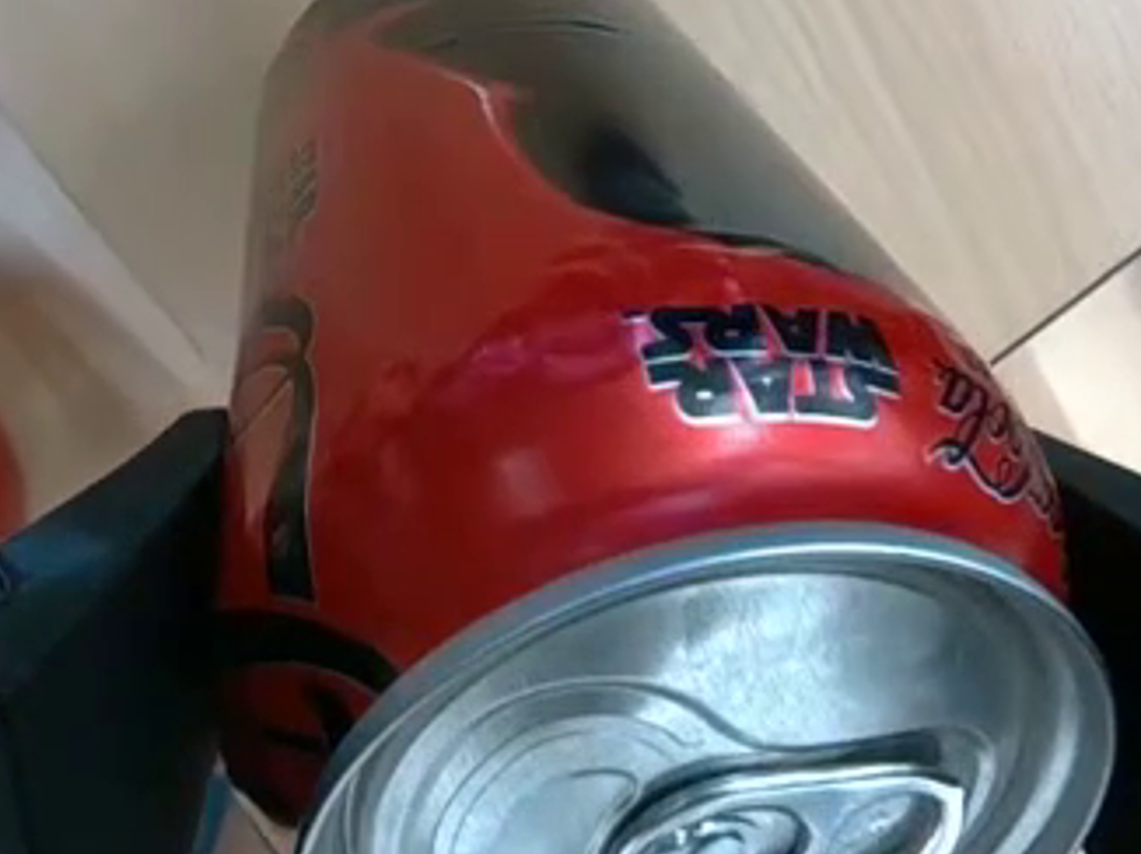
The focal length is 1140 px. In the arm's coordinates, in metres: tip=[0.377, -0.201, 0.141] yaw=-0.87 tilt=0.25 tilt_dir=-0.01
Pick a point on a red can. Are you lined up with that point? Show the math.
Red can: pixel (638, 477)
Going straight down, the gripper lands at: (645, 475)
Offset right in the image ≈ -0.012 m
Offset up in the image ≈ 0.015 m
Image right, in the arm's axes = (cos(yaw), sin(yaw)) = (cos(-0.87), sin(-0.87)) = (0.645, -0.764)
Image up, in the arm's axes = (-sin(yaw), cos(yaw)) = (0.764, 0.645)
Move = offset right * image right + offset up * image up = -0.012 * (0.645, -0.764) + 0.015 * (0.764, 0.645) = (0.004, 0.019) m
Target = tip + move = (0.377, -0.201) + (0.004, 0.019) = (0.381, -0.182) m
Distance to move = sqrt(0.004^2 + 0.019^2) = 0.019 m
Lined up (within 0.02 m)? 0.019 < 0.02, so yes
